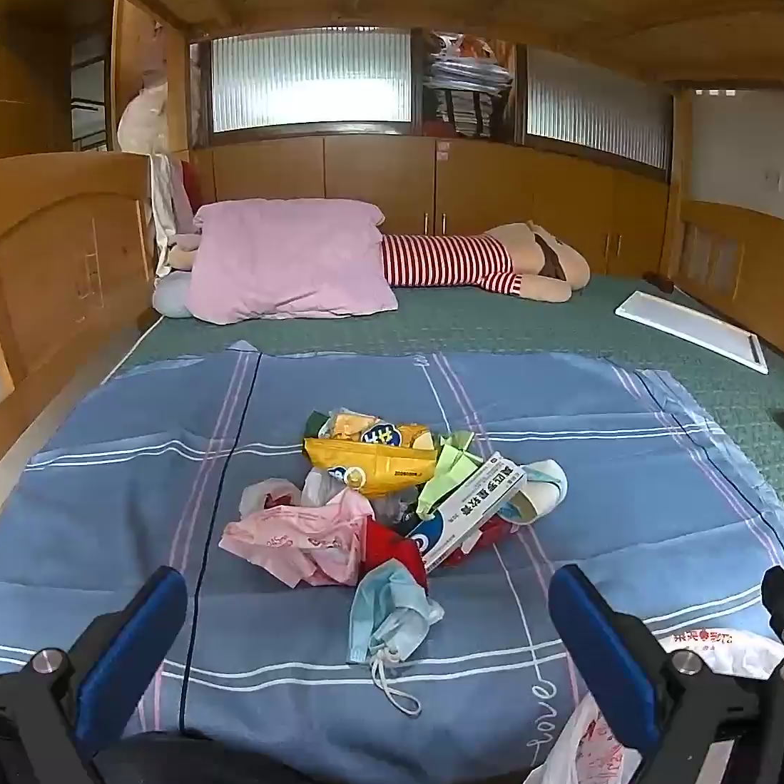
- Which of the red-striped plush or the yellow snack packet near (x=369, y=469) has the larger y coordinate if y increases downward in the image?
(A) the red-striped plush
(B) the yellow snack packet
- B
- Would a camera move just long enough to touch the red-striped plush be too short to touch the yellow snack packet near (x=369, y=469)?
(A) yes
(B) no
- B
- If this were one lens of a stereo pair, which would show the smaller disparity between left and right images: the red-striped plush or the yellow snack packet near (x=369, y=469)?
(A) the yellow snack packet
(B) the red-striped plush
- B
